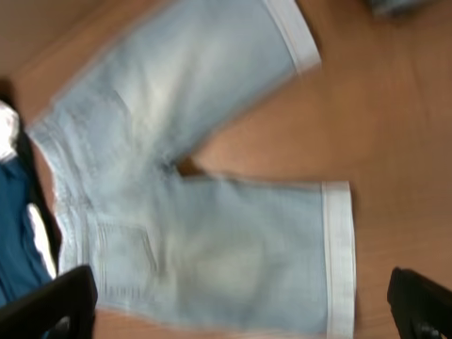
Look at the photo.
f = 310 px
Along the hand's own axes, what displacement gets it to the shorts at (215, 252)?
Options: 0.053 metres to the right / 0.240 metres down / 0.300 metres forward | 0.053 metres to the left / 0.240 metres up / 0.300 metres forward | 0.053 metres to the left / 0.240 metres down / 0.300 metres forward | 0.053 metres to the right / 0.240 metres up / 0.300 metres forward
0.053 metres to the left / 0.240 metres down / 0.300 metres forward

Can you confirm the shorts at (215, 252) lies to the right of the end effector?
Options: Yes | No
No

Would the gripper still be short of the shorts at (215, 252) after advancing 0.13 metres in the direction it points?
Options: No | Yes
Yes

